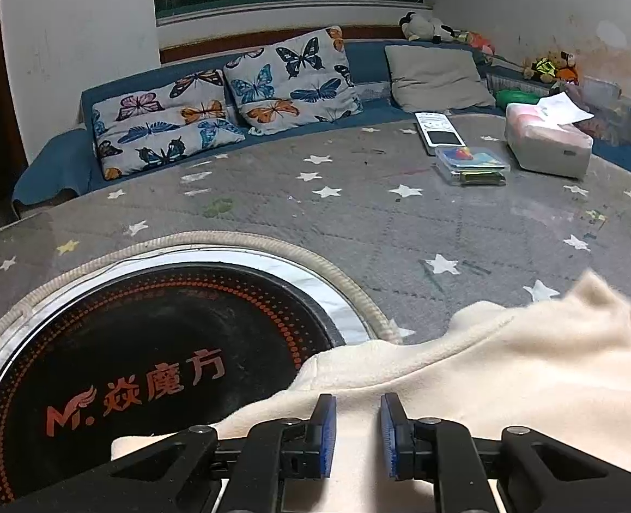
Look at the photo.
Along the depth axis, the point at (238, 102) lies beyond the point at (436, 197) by 56.6 inches.
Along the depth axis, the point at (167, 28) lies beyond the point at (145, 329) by 69.7 inches.
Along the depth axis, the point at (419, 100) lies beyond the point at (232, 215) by 66.7 inches.
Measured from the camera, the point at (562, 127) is 15.0 inches away.
